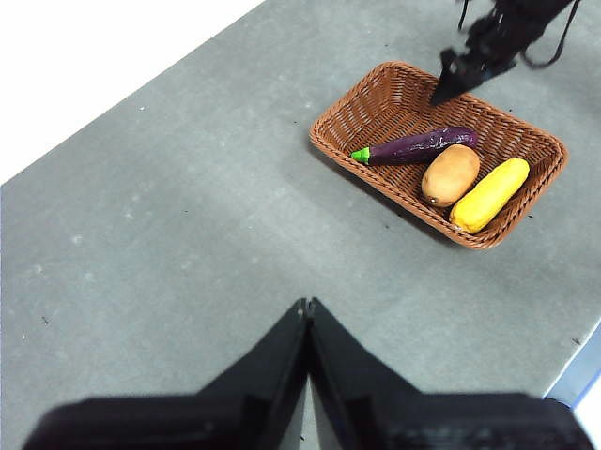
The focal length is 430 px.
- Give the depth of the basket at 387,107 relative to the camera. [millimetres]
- Measured from the camera, the basket at 387,107 is 683 millimetres away.
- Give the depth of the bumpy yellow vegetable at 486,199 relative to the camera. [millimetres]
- Measured from the camera, the bumpy yellow vegetable at 486,199 is 519 millimetres away.
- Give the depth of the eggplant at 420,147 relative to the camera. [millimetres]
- Measured from the camera, the eggplant at 420,147 is 588 millimetres away.
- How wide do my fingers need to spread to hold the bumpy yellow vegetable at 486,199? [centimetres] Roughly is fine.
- Width-wise, the bumpy yellow vegetable at 486,199 comes in at 4 centimetres.
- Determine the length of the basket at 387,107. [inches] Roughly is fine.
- The object referred to as the basket at 387,107 is roughly 12 inches long.
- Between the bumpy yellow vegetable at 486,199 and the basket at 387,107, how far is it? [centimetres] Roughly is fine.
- The 3D distance between the basket at 387,107 and the bumpy yellow vegetable at 486,199 comes to 25 centimetres.
